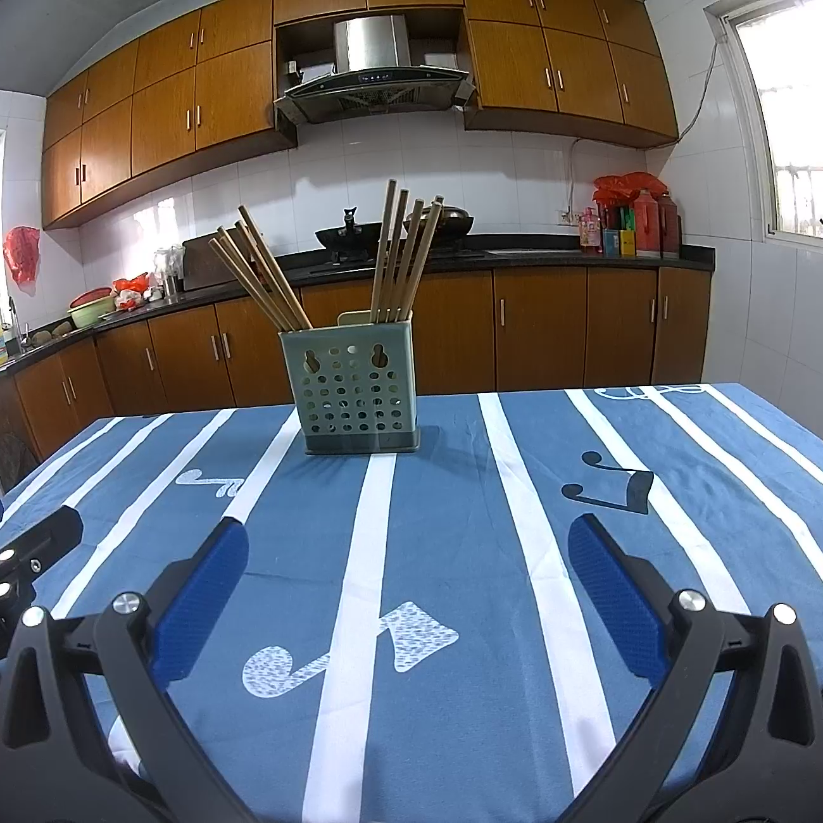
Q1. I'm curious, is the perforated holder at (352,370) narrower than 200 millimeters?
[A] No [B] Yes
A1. B

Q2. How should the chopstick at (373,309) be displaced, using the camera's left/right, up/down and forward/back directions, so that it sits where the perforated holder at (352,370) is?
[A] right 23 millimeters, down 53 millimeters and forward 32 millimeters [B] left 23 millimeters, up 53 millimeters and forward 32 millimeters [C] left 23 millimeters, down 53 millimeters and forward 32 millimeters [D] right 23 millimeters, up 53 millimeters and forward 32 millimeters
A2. C

